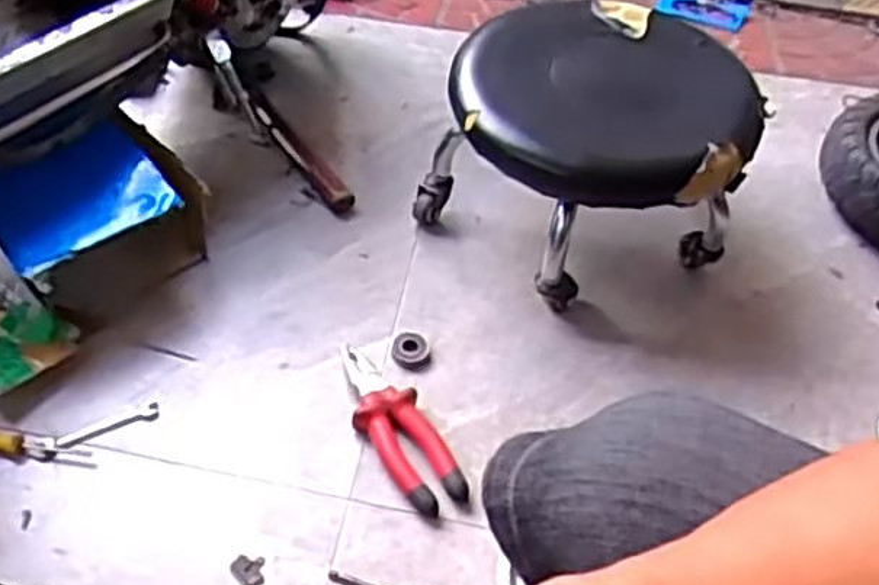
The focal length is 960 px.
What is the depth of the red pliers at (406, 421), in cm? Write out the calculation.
Opposite edges: (342, 347), (440, 514)
Real size across the line of sight ≈ 18.3 cm
Size in the image = √((440 - 342)² + (514 - 347)²) = 194 px
Depth = focal length · real size / size in the image = 960 · 18.3 / 194 = 90.6 cm
